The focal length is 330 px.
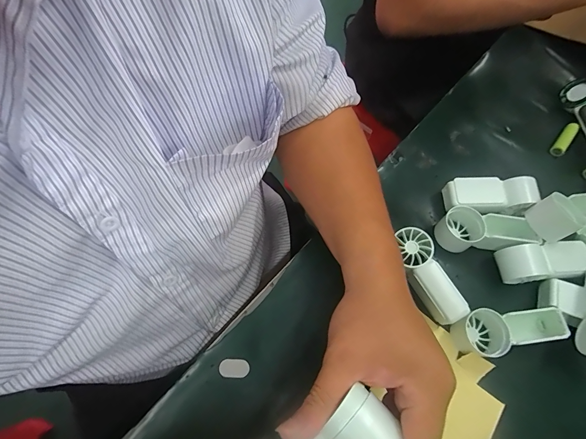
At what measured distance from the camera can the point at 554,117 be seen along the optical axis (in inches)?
16.70

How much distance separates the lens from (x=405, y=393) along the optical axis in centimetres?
18.6

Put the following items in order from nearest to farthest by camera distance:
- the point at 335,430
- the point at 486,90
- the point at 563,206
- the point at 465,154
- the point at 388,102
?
the point at 335,430
the point at 563,206
the point at 465,154
the point at 486,90
the point at 388,102

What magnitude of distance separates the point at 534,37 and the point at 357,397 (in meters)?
0.562

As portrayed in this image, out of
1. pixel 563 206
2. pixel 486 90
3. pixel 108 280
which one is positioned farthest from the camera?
pixel 486 90

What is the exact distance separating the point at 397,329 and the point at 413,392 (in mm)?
35

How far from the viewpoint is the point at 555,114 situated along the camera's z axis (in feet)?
1.401

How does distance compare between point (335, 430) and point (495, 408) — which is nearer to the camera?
point (335, 430)

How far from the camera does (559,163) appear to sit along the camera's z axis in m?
0.395

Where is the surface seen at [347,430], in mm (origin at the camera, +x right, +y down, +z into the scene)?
(32, 125, 193)

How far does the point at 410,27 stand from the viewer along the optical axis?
0.415 metres

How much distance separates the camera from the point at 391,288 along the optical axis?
230 mm

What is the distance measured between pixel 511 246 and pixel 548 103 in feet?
0.824

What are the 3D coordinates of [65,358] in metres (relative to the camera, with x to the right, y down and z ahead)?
(-0.176, 0.108, 0.257)

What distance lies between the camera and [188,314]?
31.1 centimetres

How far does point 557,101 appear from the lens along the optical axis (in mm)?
426

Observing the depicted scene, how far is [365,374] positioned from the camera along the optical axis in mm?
197

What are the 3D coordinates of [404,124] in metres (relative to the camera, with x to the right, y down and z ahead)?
(0.203, -0.172, 0.595)

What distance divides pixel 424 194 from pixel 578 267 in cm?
15.8

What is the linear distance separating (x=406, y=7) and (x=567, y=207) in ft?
0.956

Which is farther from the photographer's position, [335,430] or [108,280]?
[108,280]

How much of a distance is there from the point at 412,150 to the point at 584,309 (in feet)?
0.744

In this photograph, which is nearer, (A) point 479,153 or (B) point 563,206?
(B) point 563,206
